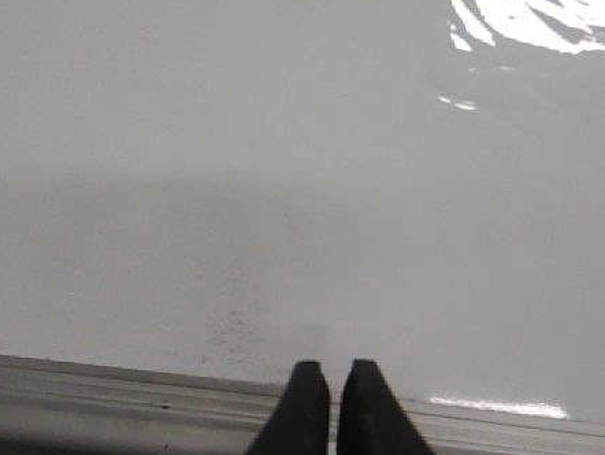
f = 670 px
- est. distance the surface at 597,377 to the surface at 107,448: 11.4 cm
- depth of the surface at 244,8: 17.8 cm
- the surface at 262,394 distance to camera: 16.5 cm
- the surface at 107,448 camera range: 15.5 cm
